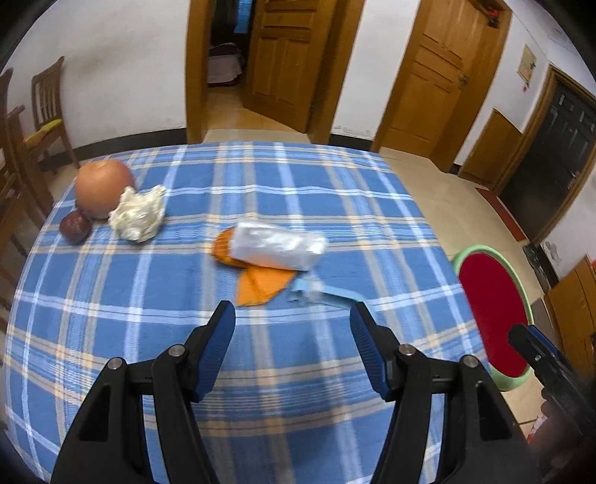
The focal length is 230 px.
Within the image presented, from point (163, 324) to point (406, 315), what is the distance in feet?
0.684

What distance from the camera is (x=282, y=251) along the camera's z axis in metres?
0.164

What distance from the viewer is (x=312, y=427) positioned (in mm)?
122

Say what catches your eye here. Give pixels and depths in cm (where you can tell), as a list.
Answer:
- silver foil wrapper [277,247]: 16.1 cm
- light blue scrap [320,292]: 17.2 cm
- bin [491,309]
- blue plaid table [167,298]: 16.3 cm
- crumpled white tissue [137,216]: 15.8 cm
- small dark red fruit [75,227]

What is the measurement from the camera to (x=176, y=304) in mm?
161

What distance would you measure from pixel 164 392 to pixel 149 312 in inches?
5.00

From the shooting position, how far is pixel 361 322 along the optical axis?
0.099 meters

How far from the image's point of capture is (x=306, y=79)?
1349mm

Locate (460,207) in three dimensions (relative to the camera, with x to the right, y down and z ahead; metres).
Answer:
(1.321, -0.313, 1.471)

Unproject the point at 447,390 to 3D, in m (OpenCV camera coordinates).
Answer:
(0.056, 0.053, 0.058)

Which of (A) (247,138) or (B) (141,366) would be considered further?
(A) (247,138)

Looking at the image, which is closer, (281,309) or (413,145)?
(281,309)

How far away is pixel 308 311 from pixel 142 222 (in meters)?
0.161

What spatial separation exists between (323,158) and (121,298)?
31.5cm

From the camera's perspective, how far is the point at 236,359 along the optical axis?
0.477ft

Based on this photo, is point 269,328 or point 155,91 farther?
point 155,91

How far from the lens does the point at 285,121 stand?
5.610 ft

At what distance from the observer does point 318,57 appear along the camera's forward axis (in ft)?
3.857
